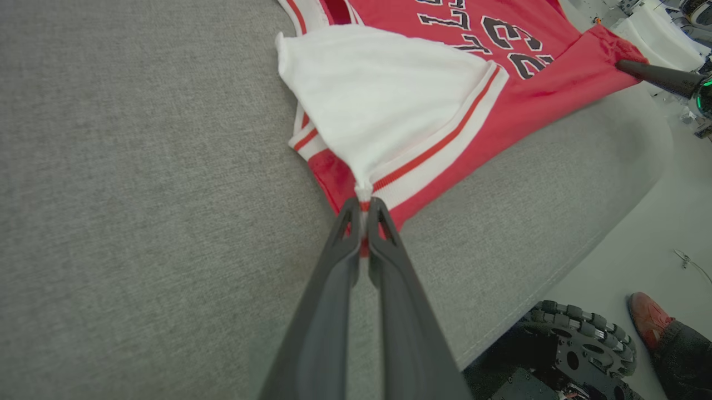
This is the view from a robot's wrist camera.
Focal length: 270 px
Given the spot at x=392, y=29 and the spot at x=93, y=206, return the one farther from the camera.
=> The spot at x=392, y=29.
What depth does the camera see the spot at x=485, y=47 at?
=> About 240 millimeters.
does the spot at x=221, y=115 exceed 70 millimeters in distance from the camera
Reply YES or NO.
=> YES.
